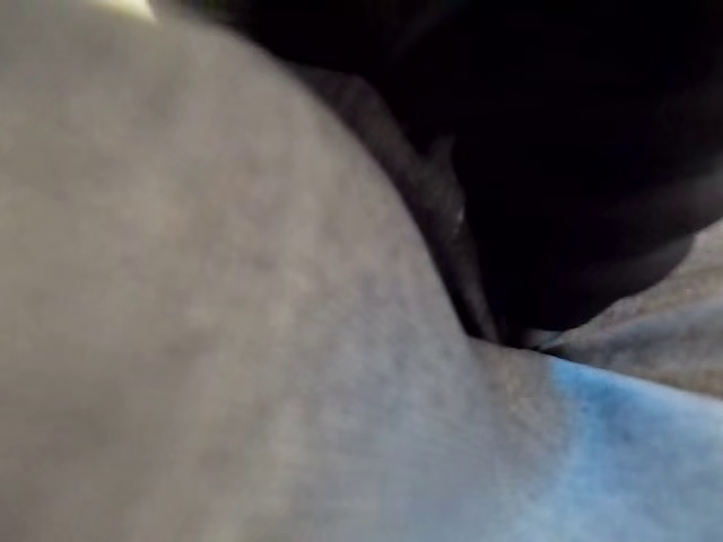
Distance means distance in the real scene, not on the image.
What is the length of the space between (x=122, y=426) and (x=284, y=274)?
30 mm

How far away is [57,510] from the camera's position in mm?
37

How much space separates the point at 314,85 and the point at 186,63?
0.03 meters

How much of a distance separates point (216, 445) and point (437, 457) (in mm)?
36

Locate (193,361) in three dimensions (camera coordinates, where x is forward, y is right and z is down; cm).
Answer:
(4.9, -2.4, 1.0)

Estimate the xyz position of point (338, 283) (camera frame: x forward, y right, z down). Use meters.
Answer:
(0.066, -0.006, -0.001)

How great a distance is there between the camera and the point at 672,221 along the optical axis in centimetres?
6.3

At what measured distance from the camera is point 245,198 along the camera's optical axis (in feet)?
0.20

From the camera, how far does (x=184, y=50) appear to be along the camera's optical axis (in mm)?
61

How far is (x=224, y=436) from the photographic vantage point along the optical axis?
4.8 centimetres

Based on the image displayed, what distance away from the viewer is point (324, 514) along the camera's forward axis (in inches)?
1.96

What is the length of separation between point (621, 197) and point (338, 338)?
55 millimetres

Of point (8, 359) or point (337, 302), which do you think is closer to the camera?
point (8, 359)

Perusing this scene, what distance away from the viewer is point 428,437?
0.207ft

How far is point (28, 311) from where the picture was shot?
0.04 metres

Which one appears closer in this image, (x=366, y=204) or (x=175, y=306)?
(x=175, y=306)

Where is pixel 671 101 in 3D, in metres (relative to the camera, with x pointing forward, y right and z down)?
(0.051, 0.044, -0.028)

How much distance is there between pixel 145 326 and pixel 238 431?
1.9cm

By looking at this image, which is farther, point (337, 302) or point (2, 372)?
point (337, 302)

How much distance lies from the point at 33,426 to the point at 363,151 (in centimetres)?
7.1

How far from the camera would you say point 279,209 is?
64 millimetres
